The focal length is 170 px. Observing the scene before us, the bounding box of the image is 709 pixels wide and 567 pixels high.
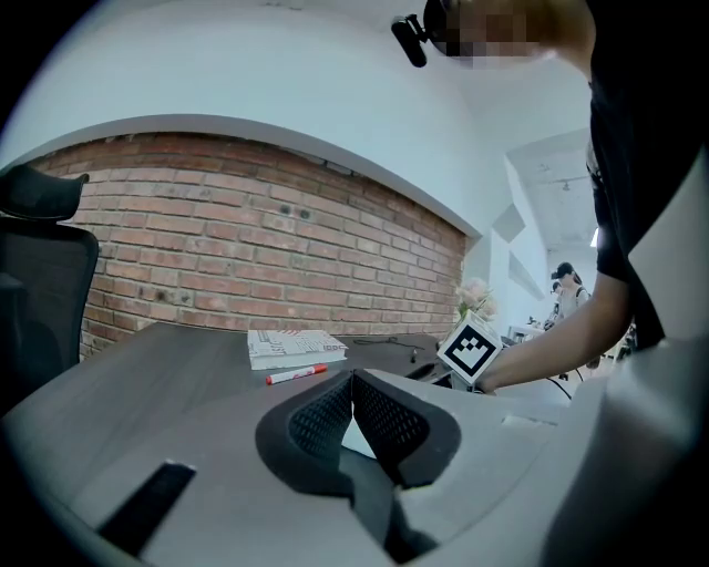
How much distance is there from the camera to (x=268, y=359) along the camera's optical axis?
33.6cm

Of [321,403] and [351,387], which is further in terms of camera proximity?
[351,387]

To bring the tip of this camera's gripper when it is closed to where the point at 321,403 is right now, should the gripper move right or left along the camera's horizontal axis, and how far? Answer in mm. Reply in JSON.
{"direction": "left", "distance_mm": 24}

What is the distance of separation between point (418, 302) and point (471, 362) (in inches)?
27.84

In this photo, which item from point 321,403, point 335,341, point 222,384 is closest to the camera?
point 321,403

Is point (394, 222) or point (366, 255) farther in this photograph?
point (394, 222)

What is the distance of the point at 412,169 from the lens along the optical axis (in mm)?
617

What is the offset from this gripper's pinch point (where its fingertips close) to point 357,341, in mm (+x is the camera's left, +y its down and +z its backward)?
(-5, 167, -518)

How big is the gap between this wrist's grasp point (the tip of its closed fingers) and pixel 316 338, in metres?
0.419

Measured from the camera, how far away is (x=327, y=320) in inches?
25.21

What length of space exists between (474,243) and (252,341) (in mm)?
1319

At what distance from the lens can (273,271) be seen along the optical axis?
0.542m

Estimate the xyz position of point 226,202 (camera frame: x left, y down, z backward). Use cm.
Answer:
(42.9, -27.9, -45.2)

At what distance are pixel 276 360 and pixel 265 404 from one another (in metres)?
0.127

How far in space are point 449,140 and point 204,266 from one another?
1.374m

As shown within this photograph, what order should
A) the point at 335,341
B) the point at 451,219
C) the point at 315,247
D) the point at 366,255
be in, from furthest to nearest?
1. the point at 451,219
2. the point at 366,255
3. the point at 315,247
4. the point at 335,341

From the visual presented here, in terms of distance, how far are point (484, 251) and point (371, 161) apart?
915mm

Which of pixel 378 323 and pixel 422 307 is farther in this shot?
pixel 422 307

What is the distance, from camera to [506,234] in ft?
3.143

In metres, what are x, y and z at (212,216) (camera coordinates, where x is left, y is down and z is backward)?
(0.469, -0.227, -0.436)

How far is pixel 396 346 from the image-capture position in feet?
2.117

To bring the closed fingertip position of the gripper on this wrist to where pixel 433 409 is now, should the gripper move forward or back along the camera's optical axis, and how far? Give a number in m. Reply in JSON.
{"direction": "back", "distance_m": 0.055}

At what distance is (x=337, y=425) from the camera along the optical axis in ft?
0.254

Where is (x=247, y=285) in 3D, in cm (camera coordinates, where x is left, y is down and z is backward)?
(35.4, 0.2, -50.6)

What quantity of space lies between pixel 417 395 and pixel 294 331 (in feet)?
1.692

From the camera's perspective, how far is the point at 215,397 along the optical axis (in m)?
0.201

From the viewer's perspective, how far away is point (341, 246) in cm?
64.9
